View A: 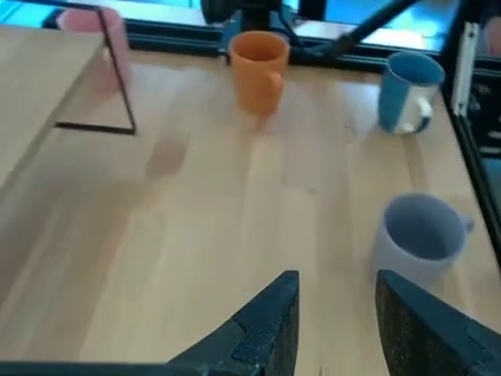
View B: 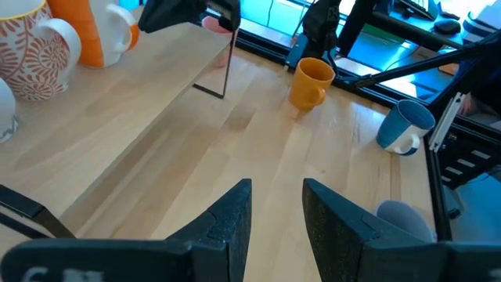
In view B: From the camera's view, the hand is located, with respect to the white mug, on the right.
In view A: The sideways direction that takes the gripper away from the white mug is left.
